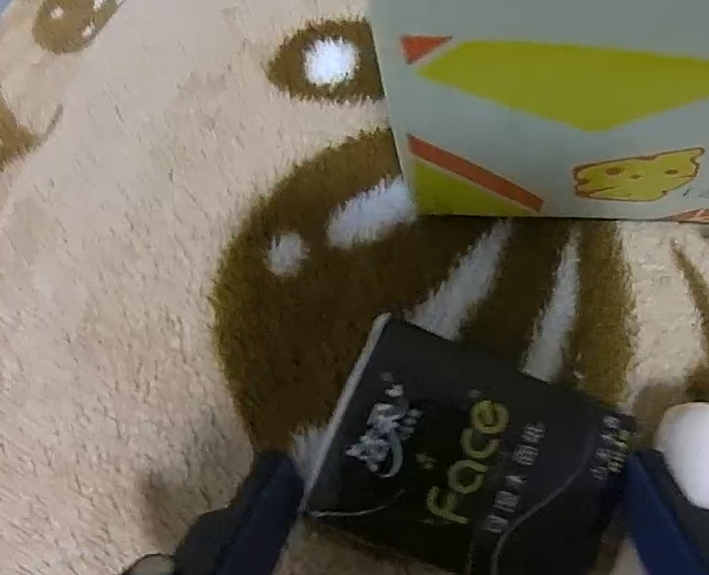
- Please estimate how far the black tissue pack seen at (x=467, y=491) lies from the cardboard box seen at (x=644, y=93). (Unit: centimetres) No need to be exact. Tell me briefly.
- Best guess: 8 centimeters.
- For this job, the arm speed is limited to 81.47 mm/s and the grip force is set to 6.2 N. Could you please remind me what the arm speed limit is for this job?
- The arm speed limit is 81.47 mm/s.
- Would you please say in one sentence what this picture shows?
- The picture shows a black packet printed with the word "face" near a gripper's fingers, with a pale, colourfully printed box behind it on a fluffy patterned fabric.
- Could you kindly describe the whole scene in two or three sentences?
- A soft cream fabric with brown and white patterns covers the surface. A black packet with white and yellow-green lettering lies between dark gripper fingers at the bottom. At the upper right is a pale box decorated with yellow-green and orange shapes.
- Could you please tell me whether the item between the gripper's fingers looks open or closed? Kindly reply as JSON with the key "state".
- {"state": "closed"}
